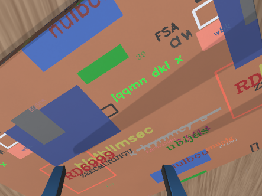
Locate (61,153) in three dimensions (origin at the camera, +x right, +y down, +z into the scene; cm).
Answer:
(-4.4, 3.5, 12.1)

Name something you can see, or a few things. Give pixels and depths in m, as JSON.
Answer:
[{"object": "box", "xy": [119, 96], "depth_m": 0.103}]

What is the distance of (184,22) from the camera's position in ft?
0.284

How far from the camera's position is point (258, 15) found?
0.370ft

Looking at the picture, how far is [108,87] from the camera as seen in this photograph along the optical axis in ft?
0.324

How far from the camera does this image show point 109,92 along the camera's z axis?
100 millimetres

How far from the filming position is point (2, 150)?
111 millimetres

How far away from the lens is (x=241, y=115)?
0.127 meters

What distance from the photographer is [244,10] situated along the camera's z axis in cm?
8.8

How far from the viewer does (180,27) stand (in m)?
0.088

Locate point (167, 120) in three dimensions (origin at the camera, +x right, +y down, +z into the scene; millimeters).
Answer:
(21, 13, 119)

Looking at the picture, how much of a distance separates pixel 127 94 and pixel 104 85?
1.3 cm

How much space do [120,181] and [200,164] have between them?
0.198ft

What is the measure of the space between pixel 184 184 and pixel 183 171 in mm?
61

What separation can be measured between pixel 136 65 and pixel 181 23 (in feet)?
0.087
